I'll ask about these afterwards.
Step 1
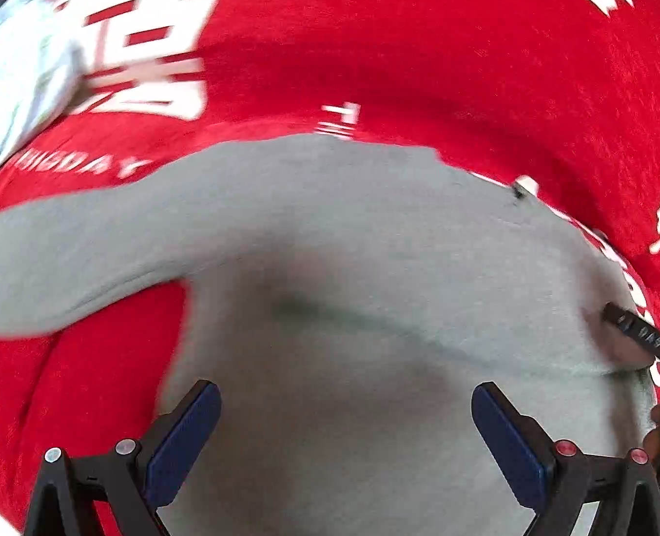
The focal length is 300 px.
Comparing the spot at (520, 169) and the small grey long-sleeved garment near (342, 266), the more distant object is the spot at (520, 169).
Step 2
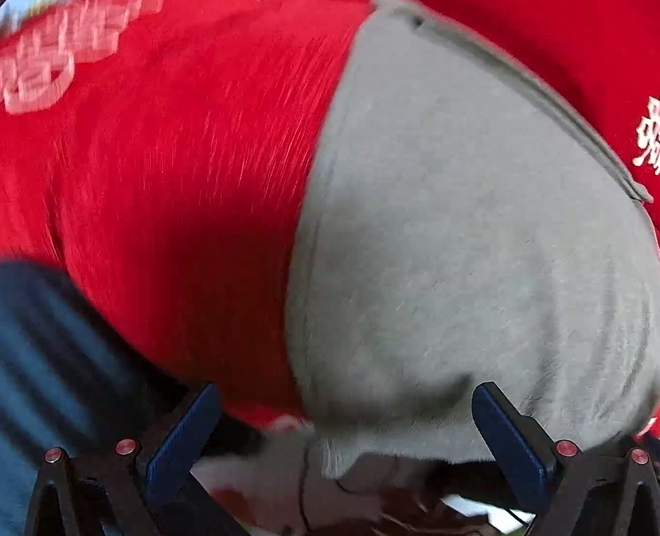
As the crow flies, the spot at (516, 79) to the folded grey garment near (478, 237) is 0.21 m.
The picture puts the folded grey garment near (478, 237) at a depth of 0.12 m.
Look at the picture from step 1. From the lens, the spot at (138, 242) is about 0.16 m away.
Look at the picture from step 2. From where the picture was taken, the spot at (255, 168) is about 0.11 m away.
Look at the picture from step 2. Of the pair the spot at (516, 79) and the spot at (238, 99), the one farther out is the spot at (516, 79).
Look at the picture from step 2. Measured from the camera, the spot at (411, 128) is 0.12 m away.
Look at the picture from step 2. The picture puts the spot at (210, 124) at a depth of 0.11 m.
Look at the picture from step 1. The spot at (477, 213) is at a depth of 0.23 m.
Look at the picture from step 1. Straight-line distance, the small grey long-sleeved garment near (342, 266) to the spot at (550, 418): 0.16 m.
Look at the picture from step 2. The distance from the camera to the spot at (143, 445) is 0.06 m.
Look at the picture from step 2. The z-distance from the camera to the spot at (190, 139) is 0.11 m.
